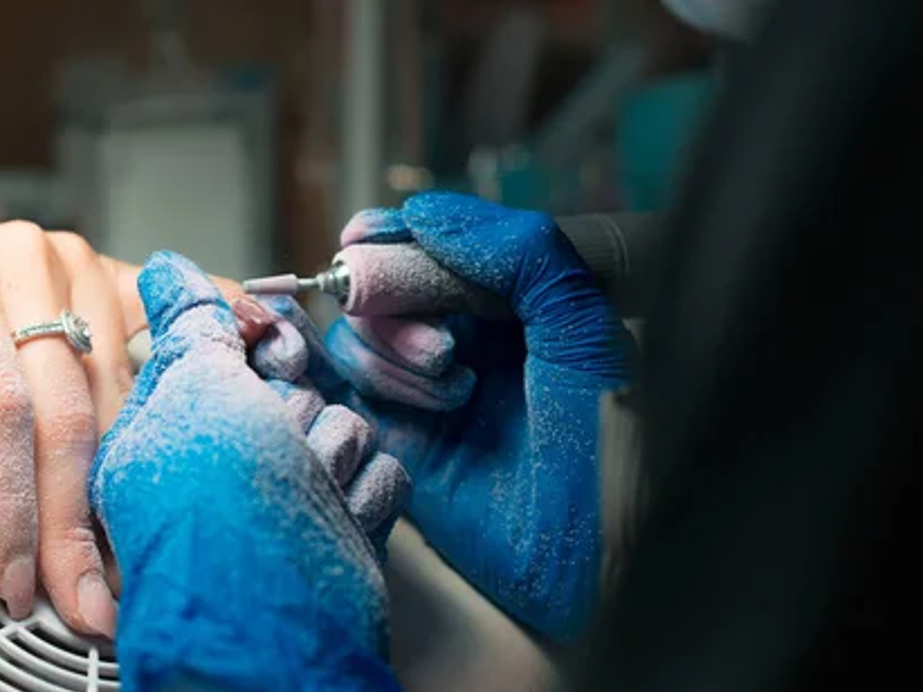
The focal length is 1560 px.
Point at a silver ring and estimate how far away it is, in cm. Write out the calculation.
Position in the image: (59, 329)
Edge pixels: (12, 333), (90, 333)
Size in the image = 90 - 12 = 78 px
True size ≈ 2.0 cm
Distance from the camera = focal length × true size / size in the image = 1560 × 2.0 / 78 = 40.0 cm
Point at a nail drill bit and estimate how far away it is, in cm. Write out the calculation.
Position in the image: (304, 286)
Edge pixels: (245, 288), (349, 281)
Size in the image = √((349 - 245)² + (288 - 281)²) = 104 px
True size ≈ 2.4 cm
Distance from the camera = focal length × true size / size in the image = 1560 × 2.4 / 104 = 36.0 cm
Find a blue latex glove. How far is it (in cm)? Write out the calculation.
Position in the image: (490, 401)
Edge pixels: (436, 194), (553, 639)
Size in the image = √((553 - 436)² + (639 - 194)²) = 460 px
True size ≈ 10.8 cm
Distance from the camera = focal length × true size / size in the image = 1560 × 10.8 / 460 = 36.6 cm
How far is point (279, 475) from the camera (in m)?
0.311
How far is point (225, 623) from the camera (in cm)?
29.8
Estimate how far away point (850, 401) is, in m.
0.247
